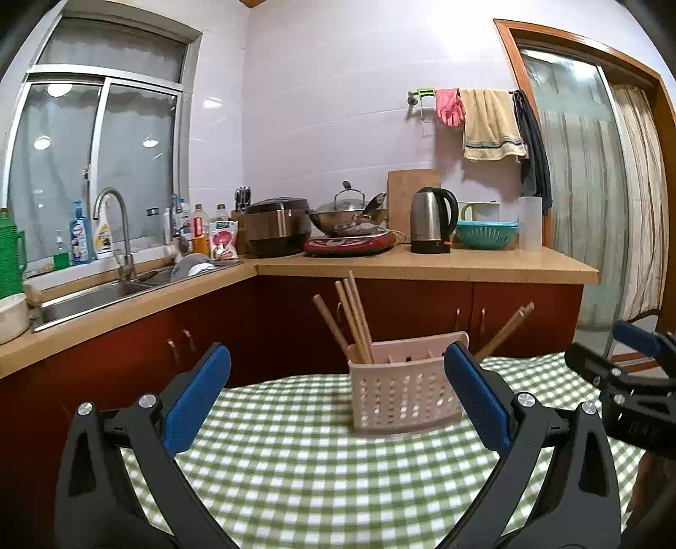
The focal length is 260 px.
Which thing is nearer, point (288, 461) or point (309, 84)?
point (288, 461)

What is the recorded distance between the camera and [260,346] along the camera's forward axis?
927mm

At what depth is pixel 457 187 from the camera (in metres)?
1.079

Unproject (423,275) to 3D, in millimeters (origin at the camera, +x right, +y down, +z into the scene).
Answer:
(228, 8, 672)

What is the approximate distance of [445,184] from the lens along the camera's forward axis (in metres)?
1.100

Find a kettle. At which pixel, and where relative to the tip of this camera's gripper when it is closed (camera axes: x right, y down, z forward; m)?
(430, 220), offset (0.314, -0.214, 0.707)

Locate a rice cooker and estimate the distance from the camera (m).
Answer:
(275, 228), 1.000 m

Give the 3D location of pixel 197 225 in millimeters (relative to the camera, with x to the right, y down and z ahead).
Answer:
(-650, -220, 1065)

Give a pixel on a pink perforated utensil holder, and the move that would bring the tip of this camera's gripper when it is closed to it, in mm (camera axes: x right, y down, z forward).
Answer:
(402,392), offset (86, 128, 190)

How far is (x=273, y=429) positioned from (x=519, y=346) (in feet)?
2.230

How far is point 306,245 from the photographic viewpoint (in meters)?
0.961

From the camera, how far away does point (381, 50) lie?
3.374 ft

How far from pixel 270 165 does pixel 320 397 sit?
1.384 m

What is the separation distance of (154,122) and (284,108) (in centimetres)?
81.5

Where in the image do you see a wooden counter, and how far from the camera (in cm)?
(422, 265), 68.0 cm

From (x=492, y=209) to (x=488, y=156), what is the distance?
269 mm

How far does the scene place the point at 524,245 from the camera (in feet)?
2.741

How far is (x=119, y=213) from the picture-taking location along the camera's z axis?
94.3 centimetres

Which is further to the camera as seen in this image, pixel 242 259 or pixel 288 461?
pixel 242 259

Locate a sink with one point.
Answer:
[97,291]

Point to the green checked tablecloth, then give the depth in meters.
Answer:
(320, 469), 0.288 meters

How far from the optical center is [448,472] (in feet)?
0.824
